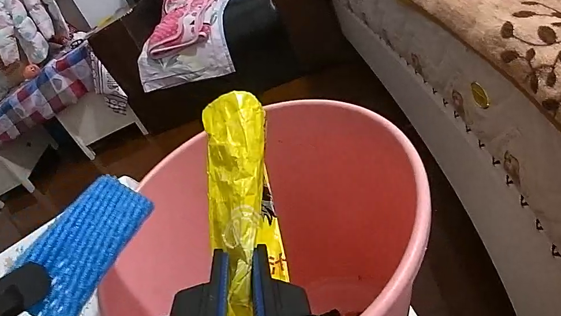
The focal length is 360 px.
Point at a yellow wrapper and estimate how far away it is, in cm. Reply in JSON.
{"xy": [234, 118], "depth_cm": 13.4}
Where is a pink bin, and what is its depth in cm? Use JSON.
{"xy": [350, 183], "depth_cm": 27.7}
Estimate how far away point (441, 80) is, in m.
0.494
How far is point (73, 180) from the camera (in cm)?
170.1
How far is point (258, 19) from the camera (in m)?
1.223
